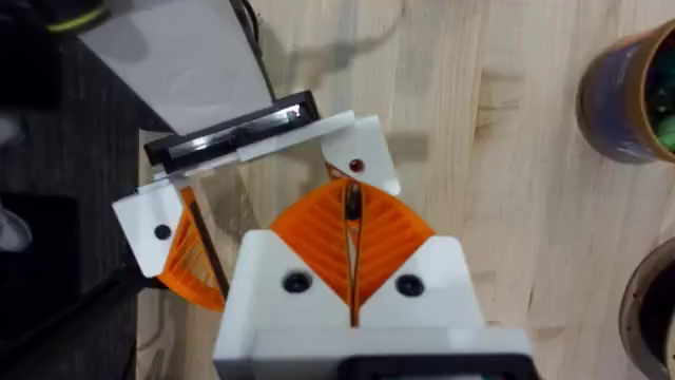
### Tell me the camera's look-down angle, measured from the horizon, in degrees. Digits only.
82

